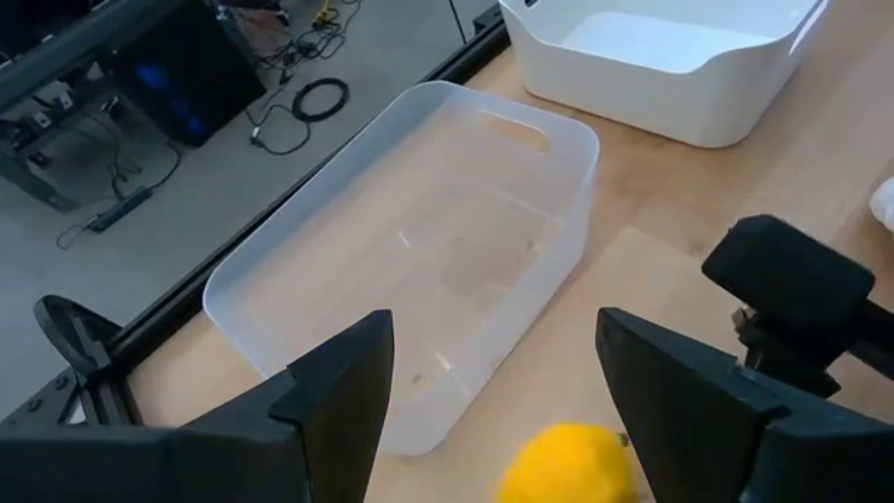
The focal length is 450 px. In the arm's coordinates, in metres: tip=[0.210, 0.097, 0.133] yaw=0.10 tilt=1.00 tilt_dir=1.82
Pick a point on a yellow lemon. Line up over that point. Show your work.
Yellow lemon: at (569, 468)
Going straight down, the gripper lands at: (529, 444)
Offset right in the image: about 0.016 m
Offset up in the image: about -0.012 m
Image right, in the arm's axes = (cos(yaw), sin(yaw)) = (cos(0.10), sin(0.10)) = (0.995, 0.100)
Image up, in the arm's axes = (-sin(yaw), cos(yaw)) = (-0.100, 0.995)
Move = offset right * image right + offset up * image up = 0.016 * (0.995, 0.100) + (-0.012) * (-0.100, 0.995) = (0.017, -0.010) m
Goal = tip + move = (0.210, 0.097) + (0.017, -0.010) = (0.227, 0.087) m
Length of the move = sqrt(0.017^2 + (-0.010)^2) = 0.01972 m
Lined up to begin with (within 0.02 m)? 0.01972 < 0.02, so yes
